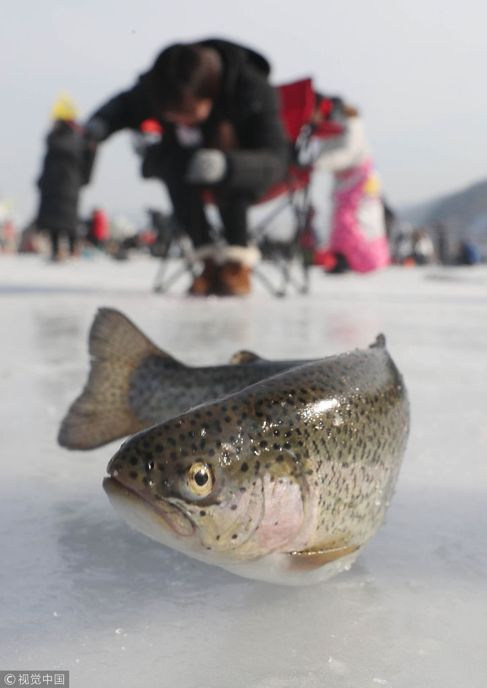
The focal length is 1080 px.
The real-world width of the black winter jacket seen at 230,107 is close to 0.57 metres.
For the blurred background figure seen at 207,146, the width is 0.78 metres.
distance from the black winter jacket seen at 230,107 to the fur-trimmed boot seen at 236,269 is roughly 0.70 metres
